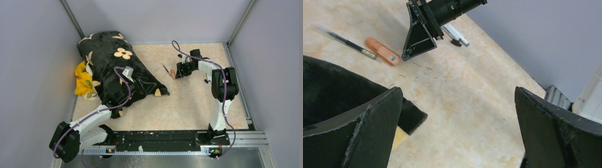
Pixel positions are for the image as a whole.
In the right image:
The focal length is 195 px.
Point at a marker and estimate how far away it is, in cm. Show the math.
Pixel: (381, 51)
Edge pixels: (365, 39), (398, 62)
Size in the image = sqrt((398 - 365)^2 + (62 - 39)^2) = 40 px
Actual size: about 8.5 cm
Depth = focal length * actual size / size in the image = 195 * 8.5 / 40 = 41.4 cm
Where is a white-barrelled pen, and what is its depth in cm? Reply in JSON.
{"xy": [456, 36], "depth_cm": 61.3}
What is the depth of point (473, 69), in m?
0.569
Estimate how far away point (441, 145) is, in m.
0.371
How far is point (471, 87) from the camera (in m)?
0.514
